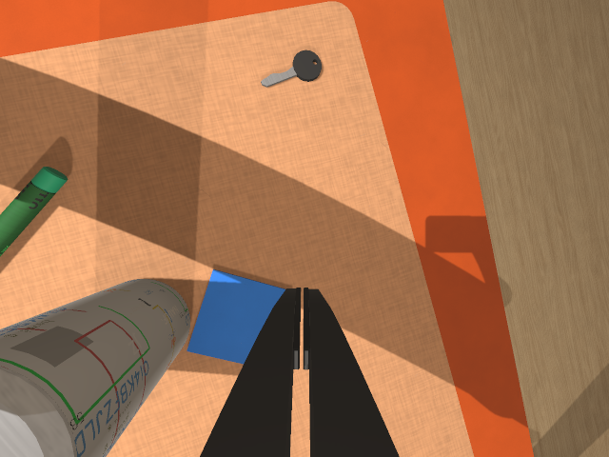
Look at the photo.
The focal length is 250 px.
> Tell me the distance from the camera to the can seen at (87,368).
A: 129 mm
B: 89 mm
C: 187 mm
B: 89 mm
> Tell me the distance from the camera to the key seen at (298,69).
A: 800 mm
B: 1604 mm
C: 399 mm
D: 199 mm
D: 199 mm
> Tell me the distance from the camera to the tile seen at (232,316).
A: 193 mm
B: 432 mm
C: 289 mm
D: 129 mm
A: 193 mm
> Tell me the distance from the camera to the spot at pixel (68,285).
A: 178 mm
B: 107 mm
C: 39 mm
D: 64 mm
A: 178 mm
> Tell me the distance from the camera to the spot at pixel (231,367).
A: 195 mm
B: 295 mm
A: 195 mm
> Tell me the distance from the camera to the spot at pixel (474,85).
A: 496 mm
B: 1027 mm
B: 1027 mm
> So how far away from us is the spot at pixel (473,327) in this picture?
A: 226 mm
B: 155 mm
A: 226 mm
